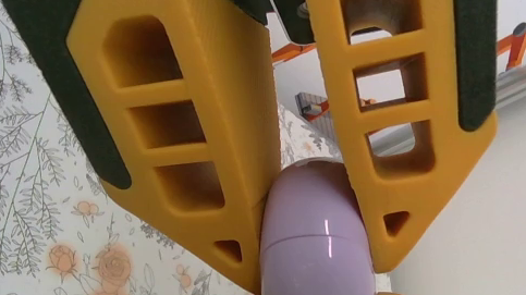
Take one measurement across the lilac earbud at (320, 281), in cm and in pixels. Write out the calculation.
Real size ~ 2.0 cm
Edge pixels: (261, 286), (374, 277)
Size in the image = sqrt((374 - 261)**2 + (286 - 277)**2) = 113 px
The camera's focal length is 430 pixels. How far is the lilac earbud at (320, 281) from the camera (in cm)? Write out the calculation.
Depth = focal length * real size / size in the image = 430 * 2.0 / 113 = 7.6 cm
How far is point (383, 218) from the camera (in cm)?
8.1
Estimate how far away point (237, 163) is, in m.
0.07
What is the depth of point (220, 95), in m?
0.07
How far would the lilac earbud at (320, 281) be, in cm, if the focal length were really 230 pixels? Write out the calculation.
Depth = focal length * real size / size in the image = 230 * 2.0 / 113 = 4.1 cm
